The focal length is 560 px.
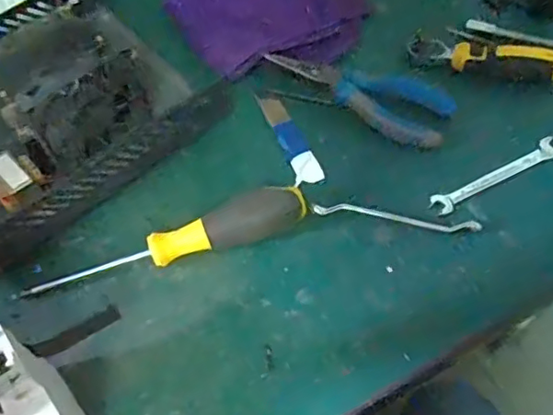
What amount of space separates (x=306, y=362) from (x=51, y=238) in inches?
7.96

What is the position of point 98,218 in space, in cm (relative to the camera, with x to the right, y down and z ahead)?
(-13.1, 0.9, 41.5)

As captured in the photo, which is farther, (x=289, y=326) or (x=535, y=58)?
(x=535, y=58)

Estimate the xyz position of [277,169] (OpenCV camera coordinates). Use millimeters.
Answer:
(0, -28, 440)

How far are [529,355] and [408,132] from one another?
0.973 metres

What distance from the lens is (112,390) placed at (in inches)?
13.93

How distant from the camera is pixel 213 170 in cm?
43.9

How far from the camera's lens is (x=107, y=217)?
416 millimetres

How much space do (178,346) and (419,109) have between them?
0.881ft

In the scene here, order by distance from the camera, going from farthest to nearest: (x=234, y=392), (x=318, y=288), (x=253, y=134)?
(x=253, y=134)
(x=318, y=288)
(x=234, y=392)

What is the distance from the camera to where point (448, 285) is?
0.381 metres

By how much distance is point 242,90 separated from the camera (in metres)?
0.487

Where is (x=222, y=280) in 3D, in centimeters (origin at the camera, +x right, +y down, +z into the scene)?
(-3.8, 5.2, 39.0)

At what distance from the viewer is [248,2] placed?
516 millimetres

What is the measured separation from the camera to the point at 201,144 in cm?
45.0

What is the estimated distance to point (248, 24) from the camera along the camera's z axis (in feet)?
1.678

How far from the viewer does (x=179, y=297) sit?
1.268ft

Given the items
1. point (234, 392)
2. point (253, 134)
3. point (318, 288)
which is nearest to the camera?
point (234, 392)

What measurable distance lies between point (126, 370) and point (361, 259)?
6.92 inches

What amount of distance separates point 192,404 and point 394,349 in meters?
0.135

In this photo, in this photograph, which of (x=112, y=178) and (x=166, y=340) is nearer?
(x=166, y=340)

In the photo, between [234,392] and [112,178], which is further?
[112,178]

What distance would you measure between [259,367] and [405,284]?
0.115 meters
